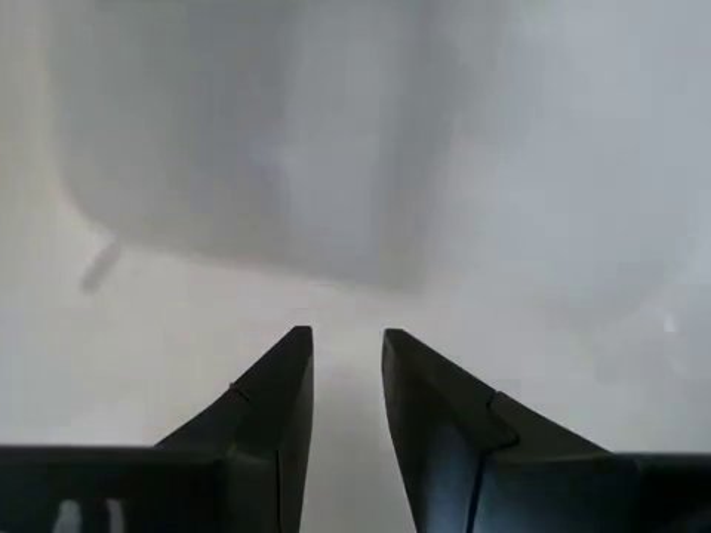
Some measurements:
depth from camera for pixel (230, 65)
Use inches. That's 4.4 inches.
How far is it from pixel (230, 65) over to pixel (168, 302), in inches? ~2.9 inches
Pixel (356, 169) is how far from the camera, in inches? Roughly 5.0 inches.
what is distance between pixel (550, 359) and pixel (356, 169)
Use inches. About 3.5 inches, straight-line.
